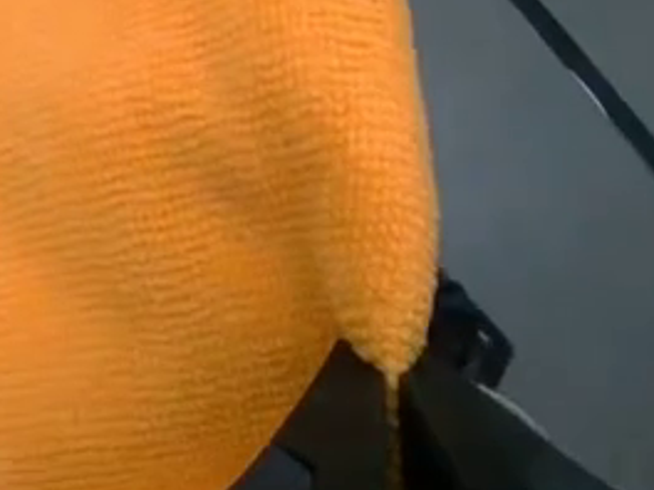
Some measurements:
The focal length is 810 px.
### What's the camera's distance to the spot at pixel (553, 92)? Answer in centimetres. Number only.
173.6

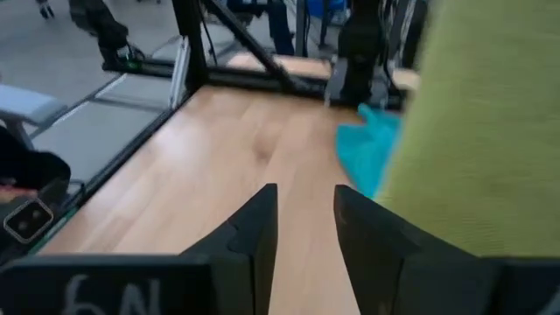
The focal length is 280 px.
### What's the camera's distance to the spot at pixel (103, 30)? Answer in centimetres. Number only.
68.9

